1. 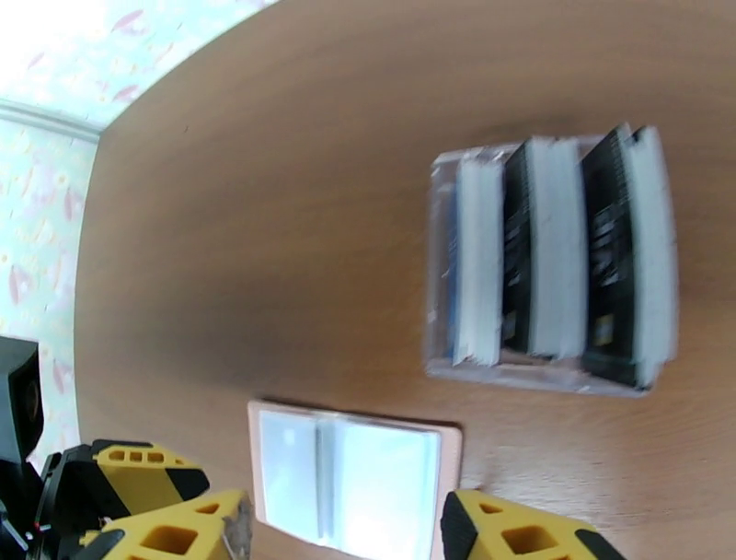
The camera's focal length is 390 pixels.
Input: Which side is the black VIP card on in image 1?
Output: right
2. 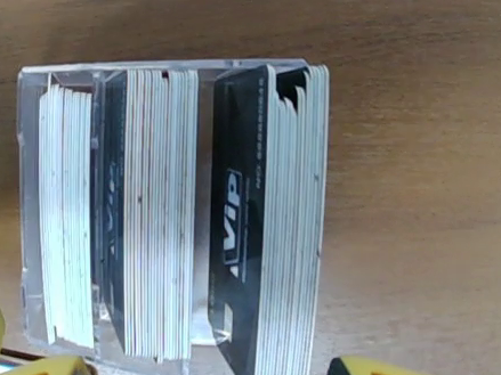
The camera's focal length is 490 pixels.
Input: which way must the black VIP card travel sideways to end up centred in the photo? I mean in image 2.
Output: right
